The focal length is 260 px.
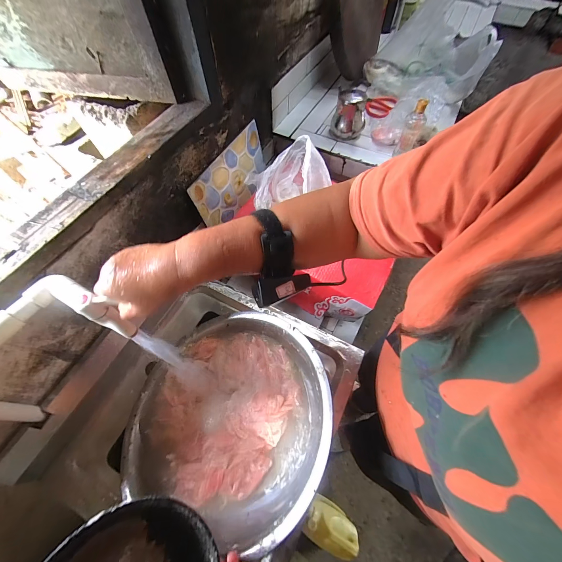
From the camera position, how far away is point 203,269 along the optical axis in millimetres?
278

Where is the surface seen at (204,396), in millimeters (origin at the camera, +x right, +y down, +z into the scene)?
(-162, 244, 556)

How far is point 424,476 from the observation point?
31.7 cm

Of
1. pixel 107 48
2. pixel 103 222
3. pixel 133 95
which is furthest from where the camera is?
pixel 133 95

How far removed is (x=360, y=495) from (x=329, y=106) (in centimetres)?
150.8

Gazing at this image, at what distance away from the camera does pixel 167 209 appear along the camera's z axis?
0.554 metres

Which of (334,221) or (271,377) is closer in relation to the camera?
(334,221)

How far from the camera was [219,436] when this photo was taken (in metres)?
0.517

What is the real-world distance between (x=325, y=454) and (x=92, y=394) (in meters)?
0.489

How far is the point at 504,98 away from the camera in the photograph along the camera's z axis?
8.01 inches

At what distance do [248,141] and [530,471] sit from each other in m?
0.774

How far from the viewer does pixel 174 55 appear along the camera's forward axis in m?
0.493

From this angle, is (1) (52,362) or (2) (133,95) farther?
(2) (133,95)

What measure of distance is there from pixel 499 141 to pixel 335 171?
27.29 inches

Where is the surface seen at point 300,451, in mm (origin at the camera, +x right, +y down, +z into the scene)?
(36, 322, 495)

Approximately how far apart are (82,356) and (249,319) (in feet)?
1.106

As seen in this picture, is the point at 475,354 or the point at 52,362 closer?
the point at 475,354

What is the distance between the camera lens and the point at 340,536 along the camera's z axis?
80.4cm

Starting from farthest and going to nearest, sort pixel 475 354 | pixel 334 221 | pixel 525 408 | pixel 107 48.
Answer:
pixel 107 48, pixel 334 221, pixel 475 354, pixel 525 408

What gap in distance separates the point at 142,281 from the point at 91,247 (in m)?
0.254

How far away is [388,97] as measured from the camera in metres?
0.906

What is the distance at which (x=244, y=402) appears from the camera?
54.6 centimetres

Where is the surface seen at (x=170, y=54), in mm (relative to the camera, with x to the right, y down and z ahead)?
(-208, -425, 494)
